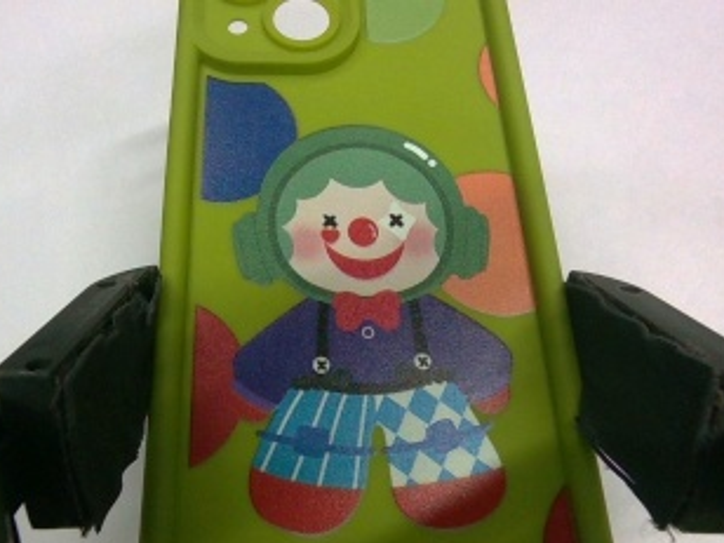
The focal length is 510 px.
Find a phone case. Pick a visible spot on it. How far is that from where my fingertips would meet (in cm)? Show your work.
Where the fingertips would meet: pixel (356, 316), depth ~ 11.4 cm
Phone case: pixel (365, 440), depth ~ 8.0 cm
Ahead = object depth - fingertip depth = 8.0 - 11.4 = -3.4 cm
Right of the fingertips ~ -0.1 cm
Down from the fingertips ~ 1.7 cm
Distance = sqrt(ahead**2 + right**2 + down**2) = sqrt((-3.4)**2 + (-0.1)**2 + 1.7**2) = 3.8 cm
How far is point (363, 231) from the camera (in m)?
0.091
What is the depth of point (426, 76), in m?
0.103
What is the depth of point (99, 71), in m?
0.207
